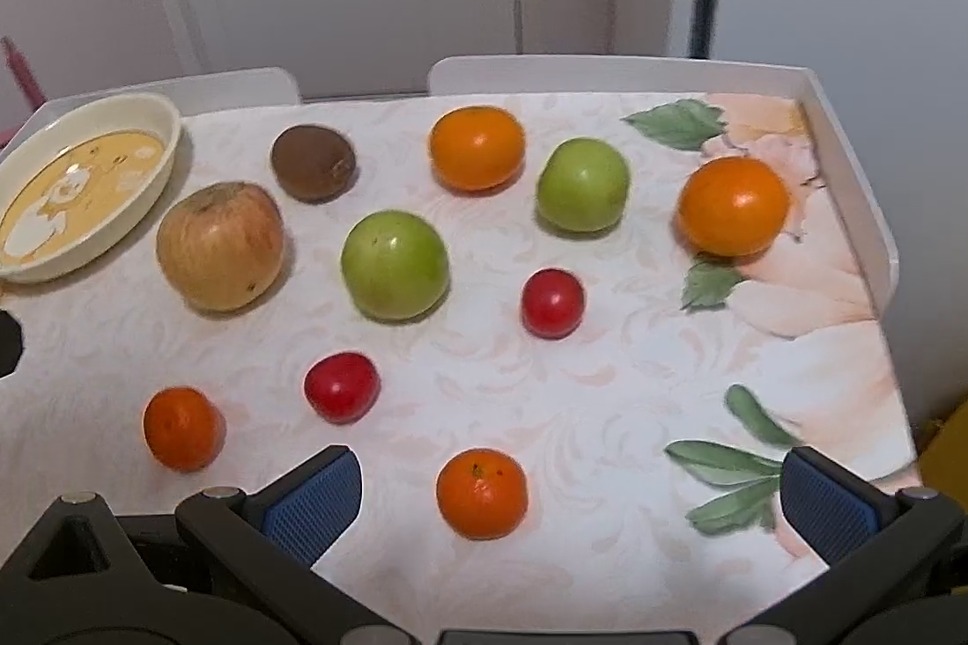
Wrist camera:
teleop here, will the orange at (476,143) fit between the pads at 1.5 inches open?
no
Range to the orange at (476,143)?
Its depth is about 14.7 inches.
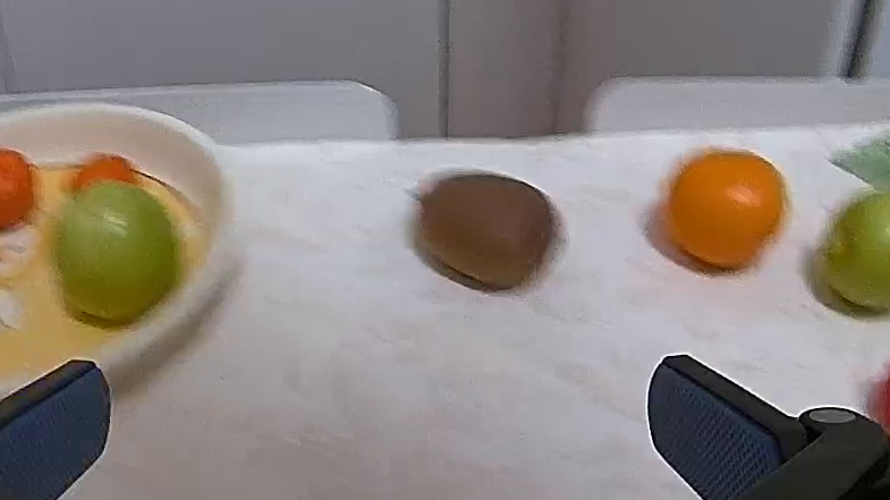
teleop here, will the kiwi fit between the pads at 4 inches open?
yes
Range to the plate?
Its depth is about 16.1 inches.
